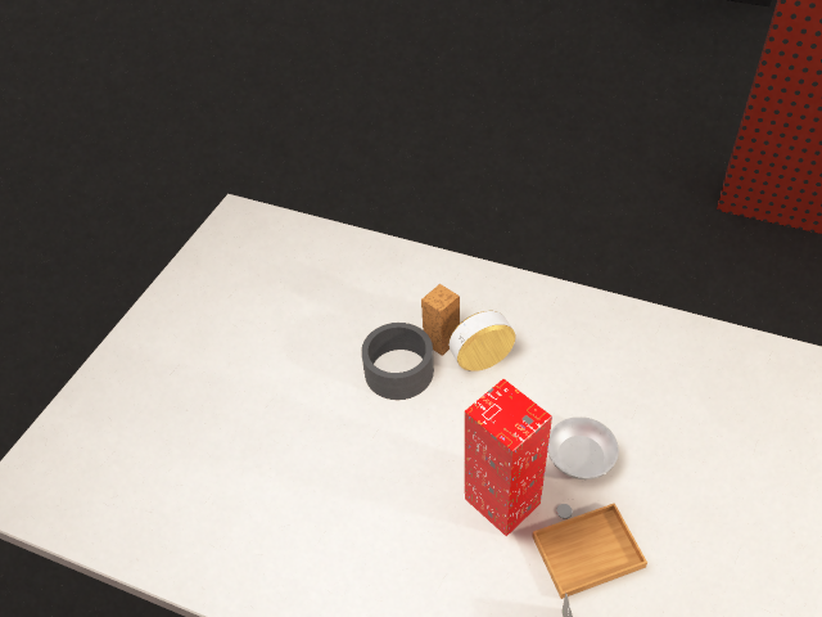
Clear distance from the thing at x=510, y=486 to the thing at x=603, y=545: 0.8 inches
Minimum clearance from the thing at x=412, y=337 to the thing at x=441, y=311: 0.4 inches
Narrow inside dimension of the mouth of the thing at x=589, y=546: 2.9 inches
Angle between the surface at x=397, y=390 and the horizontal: 90 degrees
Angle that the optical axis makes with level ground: 48 degrees
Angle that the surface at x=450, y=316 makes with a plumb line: 0 degrees
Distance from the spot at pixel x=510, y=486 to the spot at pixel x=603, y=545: 6.2 inches
